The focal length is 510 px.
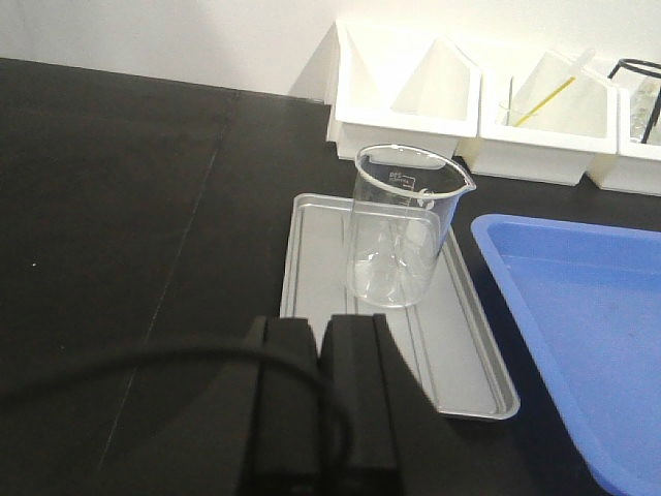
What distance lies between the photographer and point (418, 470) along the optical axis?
6.9 cm

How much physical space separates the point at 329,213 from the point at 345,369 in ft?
1.241

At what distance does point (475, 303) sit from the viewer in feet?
1.220

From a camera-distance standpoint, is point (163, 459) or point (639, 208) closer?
point (163, 459)

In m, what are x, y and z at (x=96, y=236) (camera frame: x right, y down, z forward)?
(-0.172, 0.008, 0.398)

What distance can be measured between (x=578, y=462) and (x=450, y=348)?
93 mm

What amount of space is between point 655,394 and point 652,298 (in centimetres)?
12.0

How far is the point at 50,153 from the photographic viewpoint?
503 millimetres

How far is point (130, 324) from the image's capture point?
1.060 feet

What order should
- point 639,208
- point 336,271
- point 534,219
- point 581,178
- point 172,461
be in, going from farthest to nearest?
1. point 581,178
2. point 639,208
3. point 534,219
4. point 336,271
5. point 172,461

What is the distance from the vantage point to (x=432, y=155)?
1.177 ft

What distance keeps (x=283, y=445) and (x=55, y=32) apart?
2.570 ft

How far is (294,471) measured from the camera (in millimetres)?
74

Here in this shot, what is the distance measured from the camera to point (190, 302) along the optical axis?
13.72 inches

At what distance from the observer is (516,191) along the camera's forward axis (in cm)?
57.1

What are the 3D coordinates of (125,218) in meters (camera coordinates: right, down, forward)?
(-0.159, -0.006, 0.424)

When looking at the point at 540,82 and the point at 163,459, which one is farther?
the point at 540,82

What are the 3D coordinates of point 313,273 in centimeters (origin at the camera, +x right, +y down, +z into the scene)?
(-0.3, 3.7, 38.9)

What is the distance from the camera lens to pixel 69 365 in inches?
11.34

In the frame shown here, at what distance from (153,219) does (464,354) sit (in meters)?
0.267

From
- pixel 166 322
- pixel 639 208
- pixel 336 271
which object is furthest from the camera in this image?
pixel 639 208

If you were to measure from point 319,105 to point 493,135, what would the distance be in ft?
0.888

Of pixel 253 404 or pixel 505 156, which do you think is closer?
pixel 253 404
